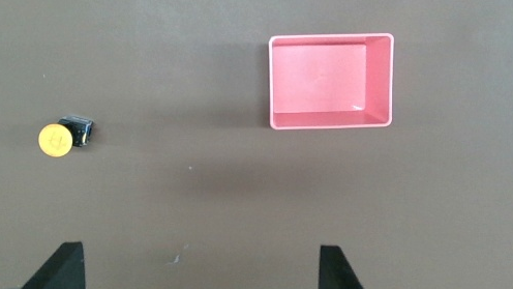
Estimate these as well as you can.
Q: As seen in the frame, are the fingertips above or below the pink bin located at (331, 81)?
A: Below
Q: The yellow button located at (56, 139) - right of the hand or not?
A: No
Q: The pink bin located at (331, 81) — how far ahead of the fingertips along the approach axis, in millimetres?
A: 378 millimetres
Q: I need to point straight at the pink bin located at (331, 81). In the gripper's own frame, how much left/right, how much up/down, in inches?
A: 5.8 inches right, 2.1 inches up
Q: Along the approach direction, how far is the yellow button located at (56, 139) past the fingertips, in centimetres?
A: 29.9 centimetres
